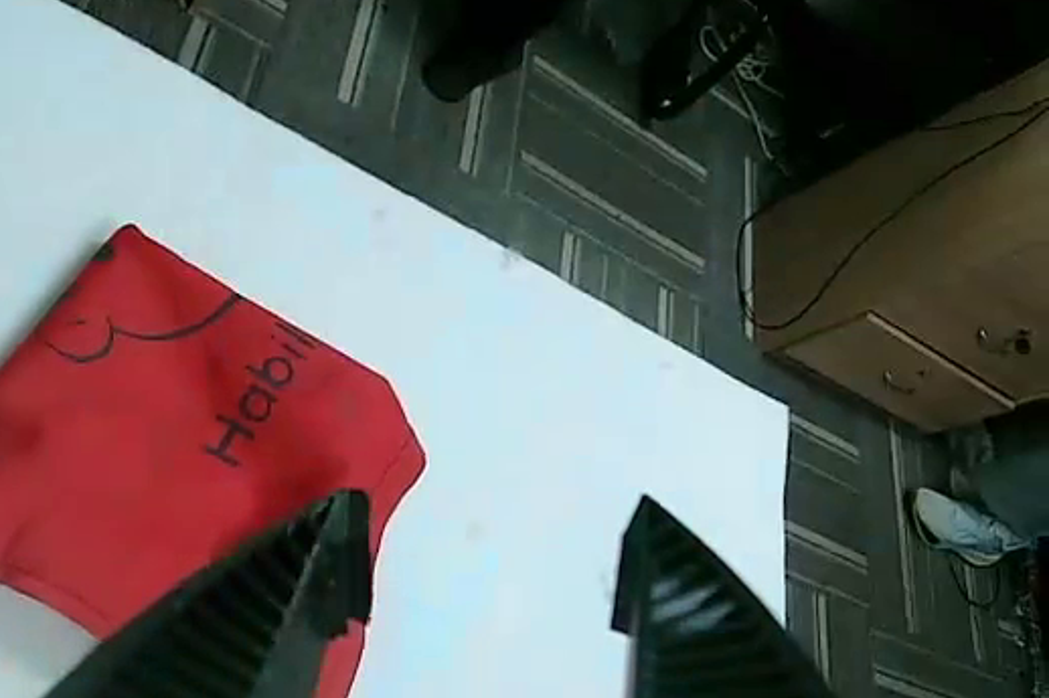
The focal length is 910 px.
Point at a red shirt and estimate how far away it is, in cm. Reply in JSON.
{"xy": [165, 419], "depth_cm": 33.9}
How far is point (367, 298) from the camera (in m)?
0.418
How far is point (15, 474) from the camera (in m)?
0.297
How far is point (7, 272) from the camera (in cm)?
33.5
